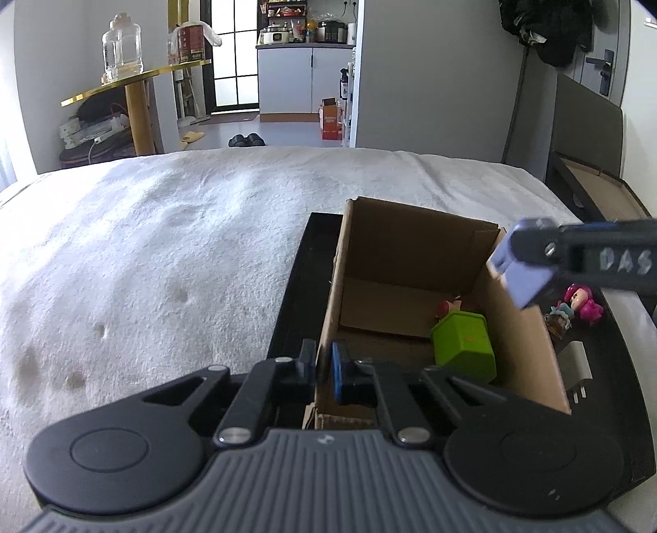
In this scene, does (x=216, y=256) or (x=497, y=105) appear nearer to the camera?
(x=216, y=256)

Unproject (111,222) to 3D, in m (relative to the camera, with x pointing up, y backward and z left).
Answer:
(0.084, -0.427, 0.361)

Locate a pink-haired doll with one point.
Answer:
(574, 306)

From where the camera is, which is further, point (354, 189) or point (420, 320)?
point (354, 189)

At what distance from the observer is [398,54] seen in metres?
1.174

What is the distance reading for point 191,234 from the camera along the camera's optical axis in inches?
15.52

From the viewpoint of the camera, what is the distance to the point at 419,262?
279 mm

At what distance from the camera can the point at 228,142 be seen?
6.850ft

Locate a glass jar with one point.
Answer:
(122,46)

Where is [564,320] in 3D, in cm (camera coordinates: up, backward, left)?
(-5.5, -25.9, -27.2)

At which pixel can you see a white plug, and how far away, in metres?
[576, 365], 0.212 metres

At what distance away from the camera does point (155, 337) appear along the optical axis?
255 millimetres

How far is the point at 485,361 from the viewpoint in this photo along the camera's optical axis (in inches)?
7.37

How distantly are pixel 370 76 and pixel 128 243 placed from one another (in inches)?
54.18

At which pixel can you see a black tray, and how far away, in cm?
(295, 288), 28.8 cm

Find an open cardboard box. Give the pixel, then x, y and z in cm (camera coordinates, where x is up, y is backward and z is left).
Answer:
(410, 263), at (0.8, -28.3, -8.3)

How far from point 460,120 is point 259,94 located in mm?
1799

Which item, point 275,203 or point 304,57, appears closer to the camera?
point 275,203

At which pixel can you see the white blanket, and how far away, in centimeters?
(163,246), 36.8 centimeters

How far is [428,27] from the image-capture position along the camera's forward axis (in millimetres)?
1053

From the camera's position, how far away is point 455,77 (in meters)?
1.215

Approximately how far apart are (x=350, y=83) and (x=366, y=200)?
5.260ft

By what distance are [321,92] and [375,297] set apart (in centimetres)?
256.5
